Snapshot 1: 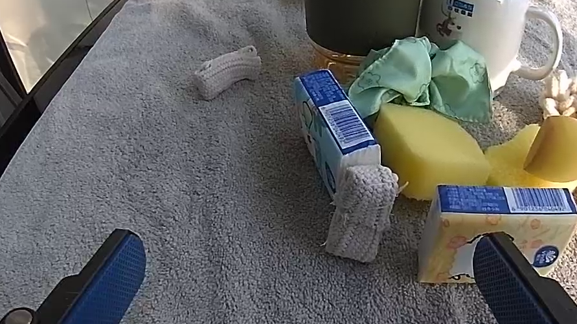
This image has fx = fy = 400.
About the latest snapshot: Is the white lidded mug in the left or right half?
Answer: right
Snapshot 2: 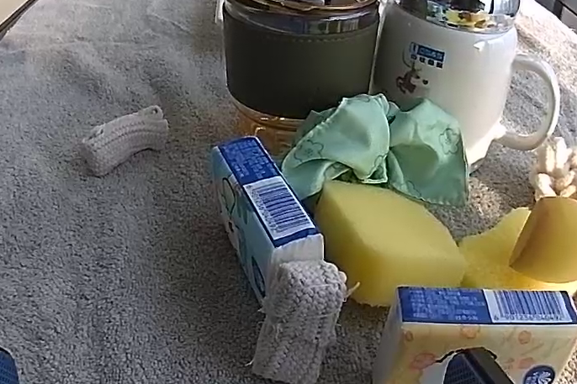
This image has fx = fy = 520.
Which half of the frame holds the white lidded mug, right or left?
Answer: right
